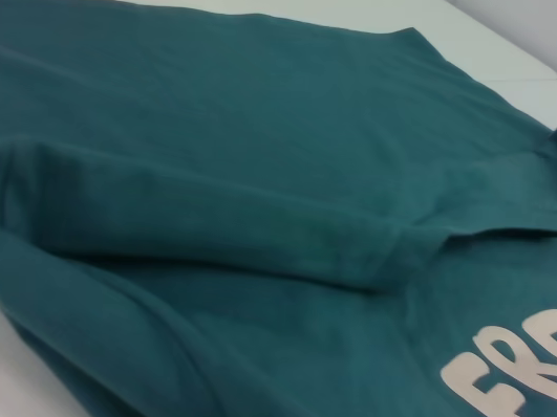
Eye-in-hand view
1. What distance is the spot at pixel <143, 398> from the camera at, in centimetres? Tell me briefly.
From where the picture was taken, the spot at pixel <143, 398> is about 22.2 cm away.
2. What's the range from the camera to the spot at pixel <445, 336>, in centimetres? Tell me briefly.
The distance between the lens and the spot at pixel <445, 336> is 31.5 cm.
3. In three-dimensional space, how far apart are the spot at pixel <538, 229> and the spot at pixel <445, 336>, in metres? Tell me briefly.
distance from the spot at pixel <538, 229> to the spot at pixel <445, 336> is roughly 0.159 m
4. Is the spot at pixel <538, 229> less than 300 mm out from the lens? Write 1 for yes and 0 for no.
0
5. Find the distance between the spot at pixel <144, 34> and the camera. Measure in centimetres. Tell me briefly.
The depth of the spot at pixel <144, 34> is 47.7 cm.
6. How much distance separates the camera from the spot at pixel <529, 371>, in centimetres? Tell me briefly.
The spot at pixel <529, 371> lies at roughly 31.7 cm from the camera.
